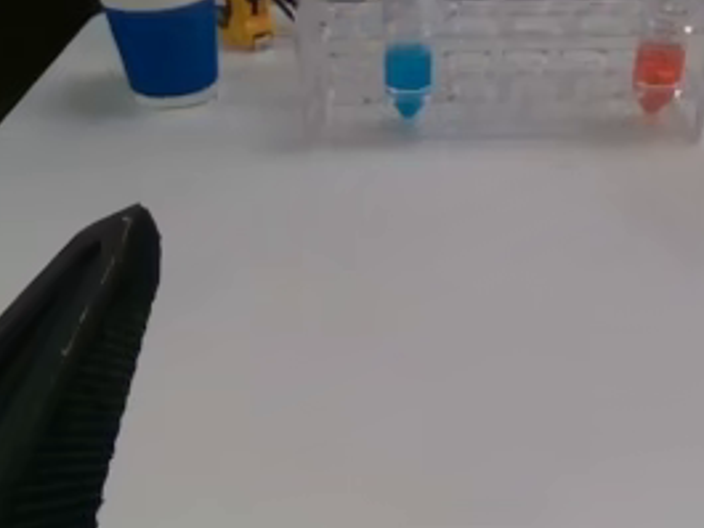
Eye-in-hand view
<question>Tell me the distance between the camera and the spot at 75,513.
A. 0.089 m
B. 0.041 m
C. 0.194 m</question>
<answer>A</answer>
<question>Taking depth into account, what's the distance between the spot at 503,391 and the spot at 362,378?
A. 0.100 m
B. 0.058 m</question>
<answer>B</answer>
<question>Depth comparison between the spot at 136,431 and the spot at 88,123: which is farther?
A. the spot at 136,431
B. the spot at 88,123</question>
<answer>B</answer>
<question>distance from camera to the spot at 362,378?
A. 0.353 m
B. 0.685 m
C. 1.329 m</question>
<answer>A</answer>
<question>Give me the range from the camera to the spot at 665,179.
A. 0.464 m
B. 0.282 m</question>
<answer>A</answer>
